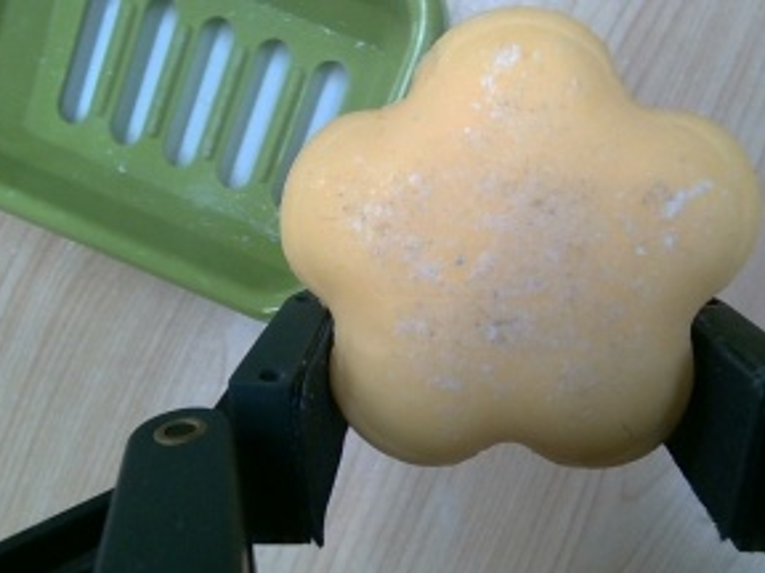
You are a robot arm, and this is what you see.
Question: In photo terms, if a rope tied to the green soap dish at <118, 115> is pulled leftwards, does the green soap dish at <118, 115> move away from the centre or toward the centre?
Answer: Away from the centre.

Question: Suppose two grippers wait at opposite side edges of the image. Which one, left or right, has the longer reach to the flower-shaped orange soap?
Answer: Left.

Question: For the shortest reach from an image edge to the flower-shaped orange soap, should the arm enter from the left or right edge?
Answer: Right.

